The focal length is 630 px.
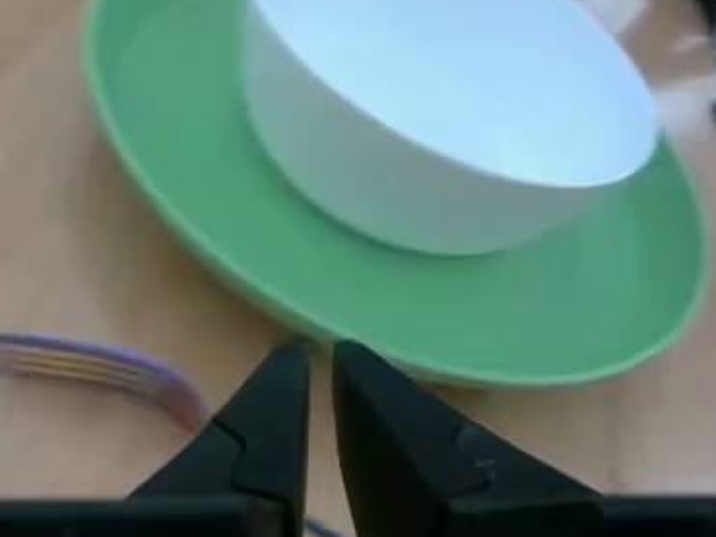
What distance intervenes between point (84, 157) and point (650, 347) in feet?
0.68

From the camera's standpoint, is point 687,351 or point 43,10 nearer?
point 43,10

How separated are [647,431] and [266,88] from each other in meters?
0.19

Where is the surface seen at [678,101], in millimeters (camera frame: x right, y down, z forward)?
(214, -113, 457)

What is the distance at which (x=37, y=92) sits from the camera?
230 mm

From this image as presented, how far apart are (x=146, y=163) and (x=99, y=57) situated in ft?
0.13

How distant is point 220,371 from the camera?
19.2 cm

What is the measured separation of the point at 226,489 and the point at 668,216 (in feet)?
0.85

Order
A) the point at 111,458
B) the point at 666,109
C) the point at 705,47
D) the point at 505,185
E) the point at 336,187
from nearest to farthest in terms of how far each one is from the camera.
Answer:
the point at 111,458 → the point at 505,185 → the point at 336,187 → the point at 666,109 → the point at 705,47

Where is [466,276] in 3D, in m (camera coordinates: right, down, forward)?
(0.040, 0.003, 0.248)

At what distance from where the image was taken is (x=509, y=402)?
23.4cm

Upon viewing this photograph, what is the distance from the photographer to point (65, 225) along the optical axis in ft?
0.65

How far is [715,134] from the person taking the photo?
1.456 ft

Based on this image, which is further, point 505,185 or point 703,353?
point 703,353

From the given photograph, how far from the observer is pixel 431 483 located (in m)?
0.06

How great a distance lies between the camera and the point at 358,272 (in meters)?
0.23

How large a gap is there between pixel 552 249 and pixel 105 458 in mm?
193

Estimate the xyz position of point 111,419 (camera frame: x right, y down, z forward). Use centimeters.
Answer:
(-6.9, 4.3, 16.9)

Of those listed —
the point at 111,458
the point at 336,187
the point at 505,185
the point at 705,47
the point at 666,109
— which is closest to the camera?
the point at 111,458

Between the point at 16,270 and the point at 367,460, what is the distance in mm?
147

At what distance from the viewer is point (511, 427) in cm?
22.7

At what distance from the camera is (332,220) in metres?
0.24

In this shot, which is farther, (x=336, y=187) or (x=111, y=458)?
(x=336, y=187)
